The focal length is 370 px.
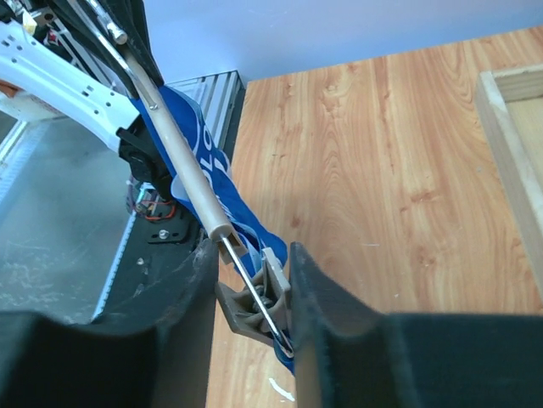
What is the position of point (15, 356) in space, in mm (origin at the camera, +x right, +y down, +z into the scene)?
(-22, 13, 31)

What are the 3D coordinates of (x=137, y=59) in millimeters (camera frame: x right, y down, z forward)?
(-86, -94, 234)

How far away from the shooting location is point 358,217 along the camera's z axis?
479 millimetres

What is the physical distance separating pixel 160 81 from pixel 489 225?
1.278ft

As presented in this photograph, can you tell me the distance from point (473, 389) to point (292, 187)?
0.512 metres

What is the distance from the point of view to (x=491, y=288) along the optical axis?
1.257 feet

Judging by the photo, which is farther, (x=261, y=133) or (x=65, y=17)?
(x=261, y=133)

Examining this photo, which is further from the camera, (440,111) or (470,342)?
(440,111)

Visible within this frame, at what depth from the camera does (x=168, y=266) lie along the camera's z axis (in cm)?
51.2

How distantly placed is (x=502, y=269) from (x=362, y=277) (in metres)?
0.148

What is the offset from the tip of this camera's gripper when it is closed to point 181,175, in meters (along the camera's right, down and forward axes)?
(-0.036, -0.032, 0.021)

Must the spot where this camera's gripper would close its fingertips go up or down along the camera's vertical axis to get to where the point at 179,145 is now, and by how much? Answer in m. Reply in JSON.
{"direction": "up", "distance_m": 0.048}

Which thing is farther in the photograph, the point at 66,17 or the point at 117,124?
the point at 117,124

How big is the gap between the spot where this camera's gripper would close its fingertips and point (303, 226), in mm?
350

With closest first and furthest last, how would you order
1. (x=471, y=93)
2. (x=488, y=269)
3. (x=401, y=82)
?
(x=488, y=269)
(x=471, y=93)
(x=401, y=82)

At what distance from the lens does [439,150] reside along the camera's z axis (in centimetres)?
50.4

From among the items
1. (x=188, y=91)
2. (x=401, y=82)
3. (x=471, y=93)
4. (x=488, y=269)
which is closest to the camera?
(x=488, y=269)

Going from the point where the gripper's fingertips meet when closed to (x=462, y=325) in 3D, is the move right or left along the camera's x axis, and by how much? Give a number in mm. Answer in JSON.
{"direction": "right", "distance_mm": 24}

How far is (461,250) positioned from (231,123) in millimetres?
442

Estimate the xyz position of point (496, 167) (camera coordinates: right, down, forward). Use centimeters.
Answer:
(28.6, -4.6, 45.9)

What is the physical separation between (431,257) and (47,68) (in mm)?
520

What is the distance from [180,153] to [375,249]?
0.328 m

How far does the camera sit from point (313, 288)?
3.67 inches

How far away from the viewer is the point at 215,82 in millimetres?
758

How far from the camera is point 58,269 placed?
1.873 ft

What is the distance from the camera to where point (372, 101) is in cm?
59.8

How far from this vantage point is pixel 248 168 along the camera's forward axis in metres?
0.589
